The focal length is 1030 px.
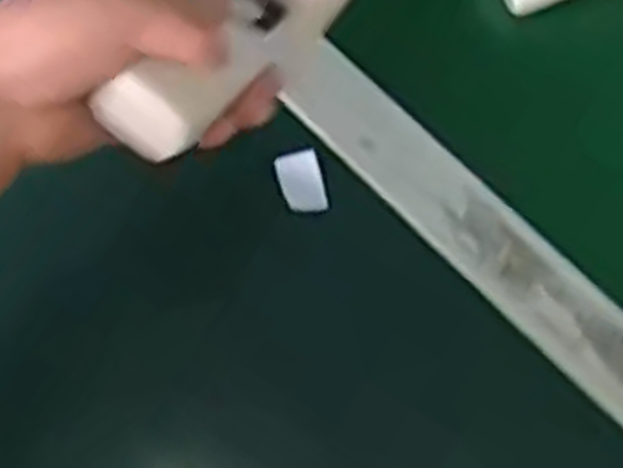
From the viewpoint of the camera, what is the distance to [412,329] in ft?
2.498

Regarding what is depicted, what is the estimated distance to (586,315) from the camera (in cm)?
50.0

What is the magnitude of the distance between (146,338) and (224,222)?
0.096m

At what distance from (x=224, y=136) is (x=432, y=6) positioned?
38.1cm

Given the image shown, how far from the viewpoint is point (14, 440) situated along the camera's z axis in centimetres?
66.5

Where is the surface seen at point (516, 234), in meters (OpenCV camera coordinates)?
(0.100, 0.000, 0.513)

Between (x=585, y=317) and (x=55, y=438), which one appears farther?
(x=55, y=438)

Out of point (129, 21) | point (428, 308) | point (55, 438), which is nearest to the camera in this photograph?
point (129, 21)

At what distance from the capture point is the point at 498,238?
51.2 centimetres

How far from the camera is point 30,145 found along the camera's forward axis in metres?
0.375

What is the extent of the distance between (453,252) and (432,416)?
0.894ft

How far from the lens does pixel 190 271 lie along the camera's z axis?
69.9cm

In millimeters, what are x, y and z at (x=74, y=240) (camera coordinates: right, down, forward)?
(-157, 4, 675)

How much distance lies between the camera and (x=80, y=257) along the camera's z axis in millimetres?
677

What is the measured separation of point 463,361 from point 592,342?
0.262 meters

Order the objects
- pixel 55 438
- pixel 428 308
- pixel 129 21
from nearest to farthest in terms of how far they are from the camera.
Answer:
1. pixel 129 21
2. pixel 55 438
3. pixel 428 308

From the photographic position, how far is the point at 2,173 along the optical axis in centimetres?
37.2

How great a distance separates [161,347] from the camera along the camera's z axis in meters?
0.707

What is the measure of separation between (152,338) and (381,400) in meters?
0.179

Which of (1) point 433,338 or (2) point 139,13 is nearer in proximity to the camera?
(2) point 139,13

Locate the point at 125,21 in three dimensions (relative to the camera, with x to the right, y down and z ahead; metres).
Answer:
(-0.068, -0.077, 0.371)

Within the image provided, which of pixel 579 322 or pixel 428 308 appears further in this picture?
pixel 428 308

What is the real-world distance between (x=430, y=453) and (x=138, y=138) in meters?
0.445
